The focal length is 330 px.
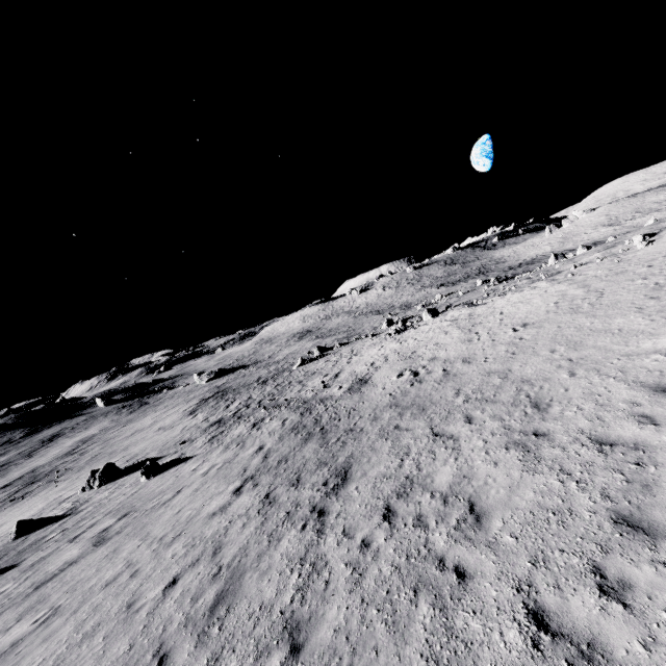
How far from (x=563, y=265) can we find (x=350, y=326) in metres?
49.2

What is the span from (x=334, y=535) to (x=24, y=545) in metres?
18.3

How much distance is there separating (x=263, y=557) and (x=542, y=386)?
9.11 m

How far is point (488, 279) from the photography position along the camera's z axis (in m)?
62.1

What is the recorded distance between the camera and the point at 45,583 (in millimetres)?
11172

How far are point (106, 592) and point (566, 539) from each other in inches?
446

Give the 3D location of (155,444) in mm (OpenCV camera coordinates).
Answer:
(-15202, 9585, 28531)

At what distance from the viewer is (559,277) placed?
21141 mm

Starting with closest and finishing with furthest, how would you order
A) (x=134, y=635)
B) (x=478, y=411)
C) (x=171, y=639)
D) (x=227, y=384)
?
(x=171, y=639)
(x=134, y=635)
(x=478, y=411)
(x=227, y=384)

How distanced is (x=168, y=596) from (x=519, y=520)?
8.14 m

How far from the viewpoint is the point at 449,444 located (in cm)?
942

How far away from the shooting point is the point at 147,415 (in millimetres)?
49344

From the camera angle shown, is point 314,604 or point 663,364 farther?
point 663,364

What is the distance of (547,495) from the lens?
20.8 ft

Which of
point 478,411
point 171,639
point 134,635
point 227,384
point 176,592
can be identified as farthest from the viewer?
point 227,384

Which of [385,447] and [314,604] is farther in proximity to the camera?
[385,447]

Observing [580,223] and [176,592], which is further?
[580,223]

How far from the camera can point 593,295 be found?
1495 cm

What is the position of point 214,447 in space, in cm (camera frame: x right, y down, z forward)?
(-688, 670, 1941)

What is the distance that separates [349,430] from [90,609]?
9.09 metres

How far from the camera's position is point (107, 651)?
7039 mm

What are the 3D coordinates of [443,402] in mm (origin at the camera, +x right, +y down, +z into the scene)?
(4064, 2538, 12211)

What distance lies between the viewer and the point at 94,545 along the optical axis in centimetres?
1256
